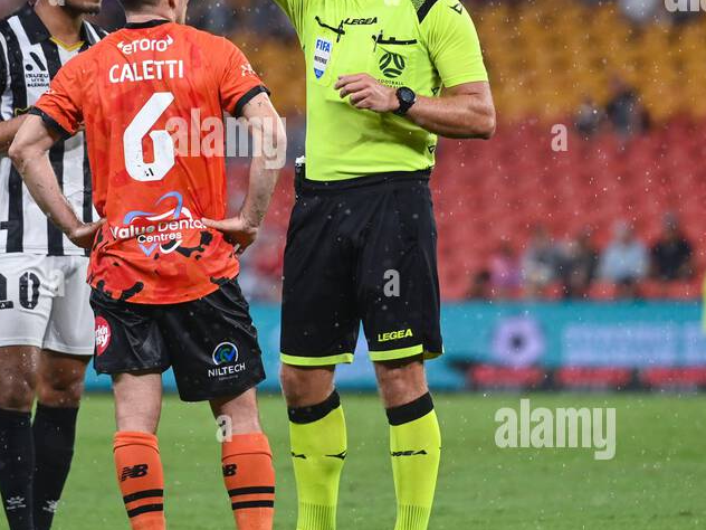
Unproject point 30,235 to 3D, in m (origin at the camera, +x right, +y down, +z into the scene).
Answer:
(-1.23, -0.11, 14.01)

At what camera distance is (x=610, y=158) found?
4180cm

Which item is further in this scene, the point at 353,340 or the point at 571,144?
the point at 571,144

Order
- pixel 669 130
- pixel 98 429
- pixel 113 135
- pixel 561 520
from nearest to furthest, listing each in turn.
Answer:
pixel 113 135 < pixel 561 520 < pixel 98 429 < pixel 669 130

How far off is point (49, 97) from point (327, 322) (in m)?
1.41

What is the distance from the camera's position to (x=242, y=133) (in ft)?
98.2

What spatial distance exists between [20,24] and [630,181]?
2762 centimetres

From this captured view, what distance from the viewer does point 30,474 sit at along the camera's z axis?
546 inches

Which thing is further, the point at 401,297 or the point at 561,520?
the point at 561,520

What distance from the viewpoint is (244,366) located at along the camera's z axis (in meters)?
12.3

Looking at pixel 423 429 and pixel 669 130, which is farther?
pixel 669 130

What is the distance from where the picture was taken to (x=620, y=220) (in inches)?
1576

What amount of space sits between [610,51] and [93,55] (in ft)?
105

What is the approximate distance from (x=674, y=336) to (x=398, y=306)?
20996mm

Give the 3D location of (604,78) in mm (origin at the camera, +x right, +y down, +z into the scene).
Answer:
(2966, -2191, 43437)

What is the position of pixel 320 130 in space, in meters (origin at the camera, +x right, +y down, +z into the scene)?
(-0.12, -0.48, 13.16)

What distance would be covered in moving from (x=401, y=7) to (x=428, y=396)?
139cm

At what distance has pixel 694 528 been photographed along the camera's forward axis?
1560 cm

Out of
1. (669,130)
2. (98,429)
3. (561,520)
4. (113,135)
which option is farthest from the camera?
(669,130)

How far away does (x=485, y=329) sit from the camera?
3399 centimetres

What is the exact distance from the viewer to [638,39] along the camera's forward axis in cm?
4404

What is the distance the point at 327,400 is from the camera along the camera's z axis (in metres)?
13.3

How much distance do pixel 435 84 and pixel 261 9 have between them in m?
33.5
